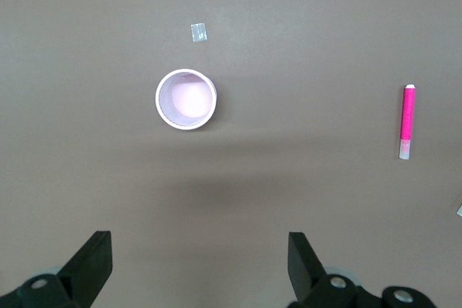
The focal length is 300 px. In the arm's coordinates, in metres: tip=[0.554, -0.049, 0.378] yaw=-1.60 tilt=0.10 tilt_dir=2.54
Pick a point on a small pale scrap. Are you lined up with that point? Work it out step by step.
Small pale scrap: at (199, 33)
Spot straight below the gripper: (225, 124)
Error right in the image ≈ -0.042 m
Error up in the image ≈ 0.157 m
Image right, in the arm's axes = (cos(yaw), sin(yaw)) = (cos(-1.60), sin(-1.60)) = (-0.029, -1.000)
Image up, in the arm's axes = (-sin(yaw), cos(yaw)) = (1.000, -0.029)
Move = error right × image right + error up × image up = -0.042 × (-0.029, -1.000) + 0.157 × (1.000, -0.029) = (0.158, 0.037) m
New position = tip + move = (0.554, -0.049) + (0.158, 0.037) = (0.712, -0.012) m
Distance to move = √(0.158² + 0.037²) = 0.162 m
Lined up (within 0.02 m)? 0.162 ≥ 0.02, so no
